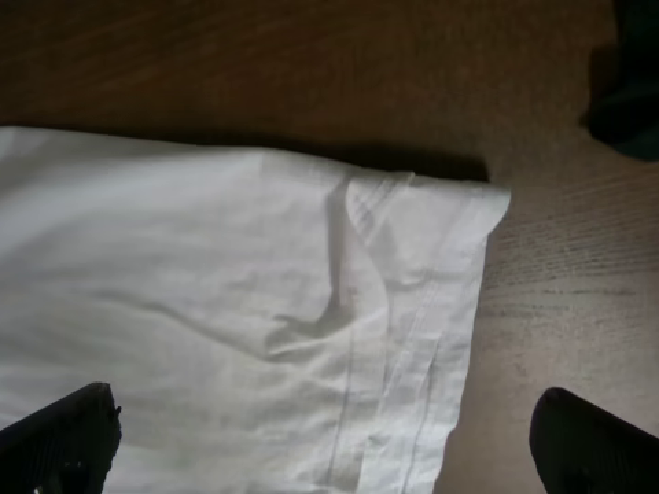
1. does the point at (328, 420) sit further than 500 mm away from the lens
no
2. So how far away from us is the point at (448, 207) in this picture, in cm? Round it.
Somewhere near 22 cm.
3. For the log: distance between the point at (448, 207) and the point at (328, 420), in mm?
roughly 150 mm
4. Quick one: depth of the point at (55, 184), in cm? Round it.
Its depth is about 22 cm.
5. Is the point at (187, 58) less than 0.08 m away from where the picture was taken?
no
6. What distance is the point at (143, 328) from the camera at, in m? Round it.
Somewhere near 0.25 m.
